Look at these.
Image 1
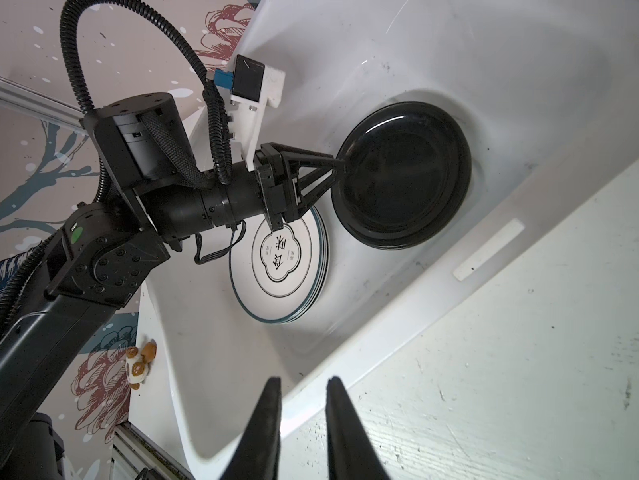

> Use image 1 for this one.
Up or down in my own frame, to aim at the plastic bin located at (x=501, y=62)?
Up.
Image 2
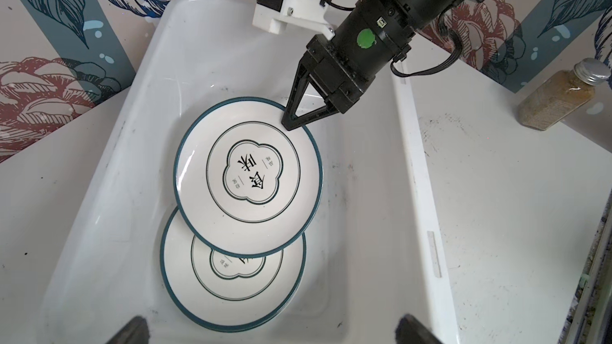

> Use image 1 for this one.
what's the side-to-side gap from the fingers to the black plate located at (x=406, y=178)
Right: 11.7 cm.
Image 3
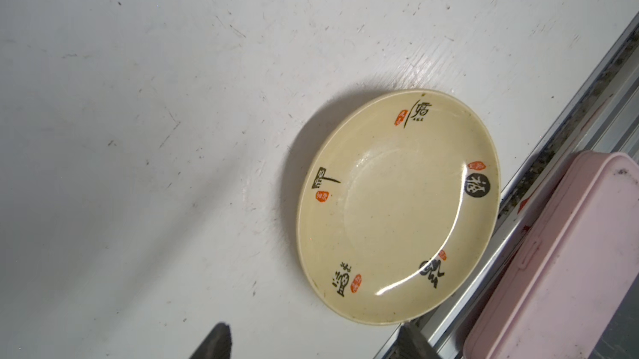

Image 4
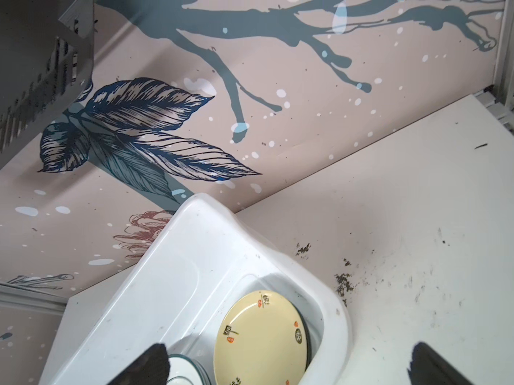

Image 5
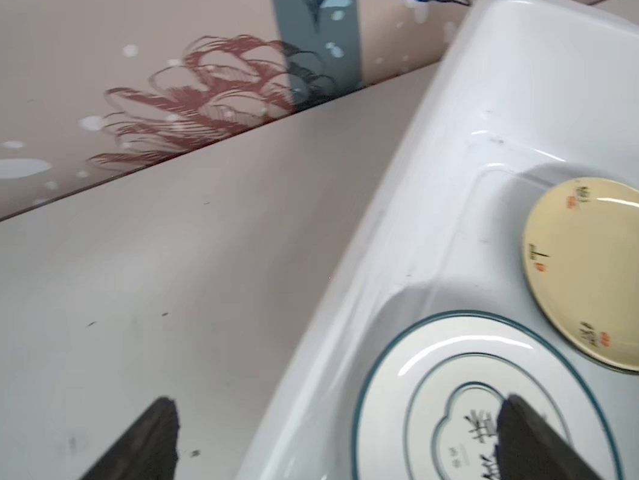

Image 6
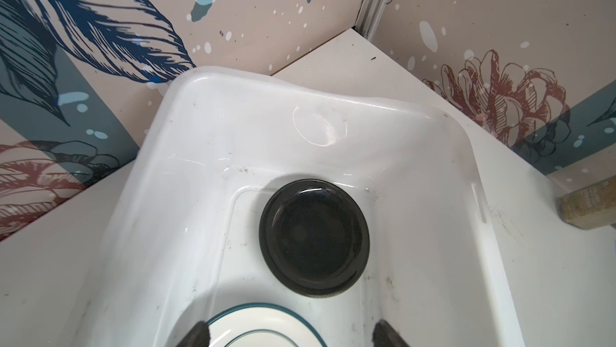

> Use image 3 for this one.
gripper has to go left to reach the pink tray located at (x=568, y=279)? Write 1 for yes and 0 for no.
0
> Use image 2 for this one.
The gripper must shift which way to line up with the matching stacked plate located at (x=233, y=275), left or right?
Left.
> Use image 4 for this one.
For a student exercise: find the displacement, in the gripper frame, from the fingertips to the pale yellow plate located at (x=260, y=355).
Left: 3.9 cm, down: 24.7 cm, forward: 17.3 cm.
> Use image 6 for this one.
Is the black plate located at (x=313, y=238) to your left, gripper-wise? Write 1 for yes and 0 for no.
0
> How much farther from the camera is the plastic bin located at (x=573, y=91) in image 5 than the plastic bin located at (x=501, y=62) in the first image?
9.0 cm.
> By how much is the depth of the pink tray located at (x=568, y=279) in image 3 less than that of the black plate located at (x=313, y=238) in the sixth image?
10.4 cm.
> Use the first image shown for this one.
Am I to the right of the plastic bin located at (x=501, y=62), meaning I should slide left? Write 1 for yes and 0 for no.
0
